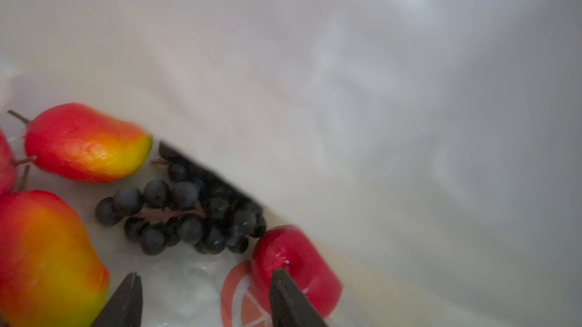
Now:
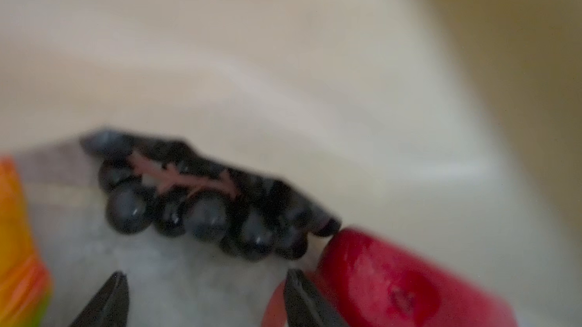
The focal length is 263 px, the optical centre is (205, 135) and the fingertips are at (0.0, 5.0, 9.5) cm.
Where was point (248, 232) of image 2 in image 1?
[211, 238]
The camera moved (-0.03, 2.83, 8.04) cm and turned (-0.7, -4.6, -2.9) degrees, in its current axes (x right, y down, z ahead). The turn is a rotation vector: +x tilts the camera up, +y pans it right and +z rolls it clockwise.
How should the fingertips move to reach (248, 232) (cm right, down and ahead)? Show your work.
Same point in image 1: (211, 238)
Lens distortion: small
Without the rotation = (211, 238) rotated by (0.7, 4.6, 2.9) degrees = (227, 235)
Parallax in x = 227 - 248 = -21 px
Pixels from centre = 227 - 205 = 22 px
Depth = (focal length * move right - pixels from centre * move ahead) / parallax = (263 * (-0.03) - 22 * 8.04) / (-21) = (-7.89 - 176.88) / (-21) = -184.77 / (-21) = 8.8 cm
Right of the camera ~ 1.4 cm
Down from the camera ~ 3.0 cm
Offset = (right, down, depth) - fingertips = (1.4, 3.0, 8.8) - (0.0, 5.0, 9.5) = (1.4, -2.0, -0.7) cm
Between the fingers? no
